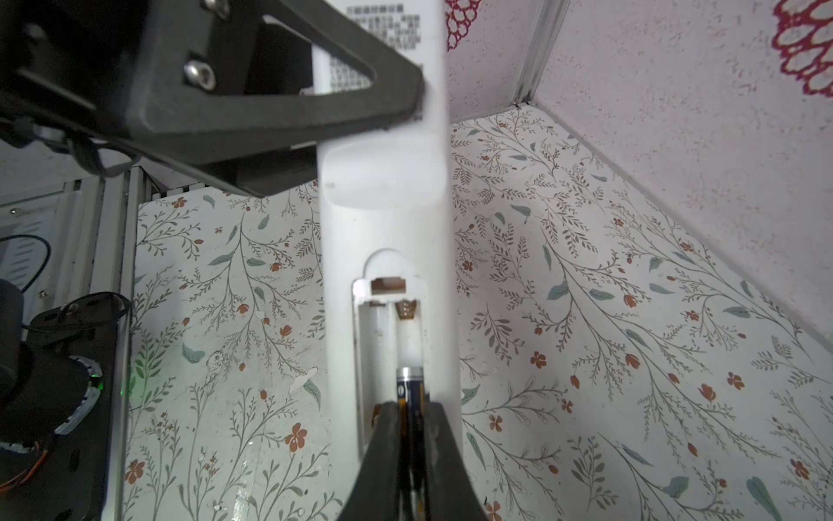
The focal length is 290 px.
Input: Sideways and up-down adjustment to point the claw at the dark battery at [409, 383]? Use cm.
Output: 0.0 centimetres to the left, 1.1 centimetres up
Input: Along the direction of approach, how far does the small pale scrap at [300, 381] lie ahead of the tips? Use cm.
Output: 14.3 centimetres
Input: Align with the small pale scrap at [300, 381]: left or right?
Output: left
